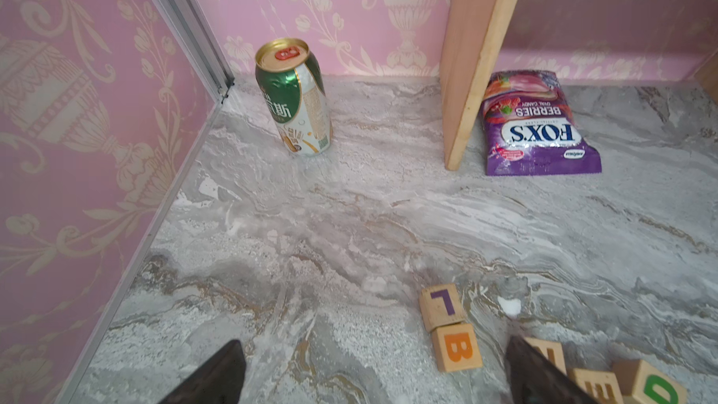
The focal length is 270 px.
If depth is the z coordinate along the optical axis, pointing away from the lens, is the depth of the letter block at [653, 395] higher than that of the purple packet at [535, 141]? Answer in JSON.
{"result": "no"}
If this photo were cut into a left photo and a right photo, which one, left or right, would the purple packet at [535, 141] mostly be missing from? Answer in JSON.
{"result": "left"}
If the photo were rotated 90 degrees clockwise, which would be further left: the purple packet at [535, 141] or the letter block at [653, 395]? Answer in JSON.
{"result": "the letter block"}
